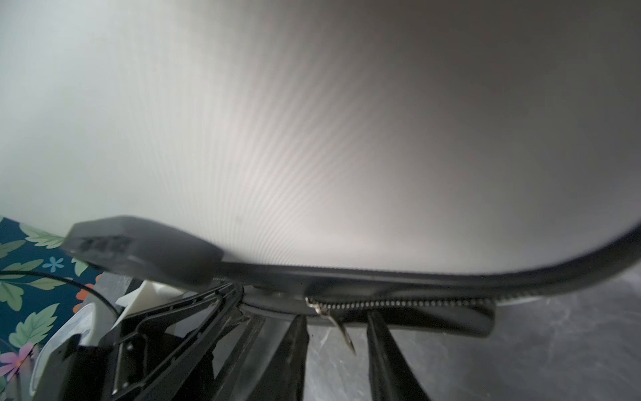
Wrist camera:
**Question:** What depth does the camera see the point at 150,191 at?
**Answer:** approx. 0.062 m

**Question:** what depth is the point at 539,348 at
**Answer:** approx. 0.123 m

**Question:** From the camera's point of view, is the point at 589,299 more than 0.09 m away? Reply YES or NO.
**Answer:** YES

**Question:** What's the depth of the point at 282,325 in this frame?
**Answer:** approx. 0.206 m

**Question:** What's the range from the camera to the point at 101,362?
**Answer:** approx. 0.149 m

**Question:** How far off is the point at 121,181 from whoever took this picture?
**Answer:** approx. 0.062 m

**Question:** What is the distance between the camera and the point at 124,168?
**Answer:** approx. 0.058 m

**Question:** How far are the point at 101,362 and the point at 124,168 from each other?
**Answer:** approx. 0.176 m

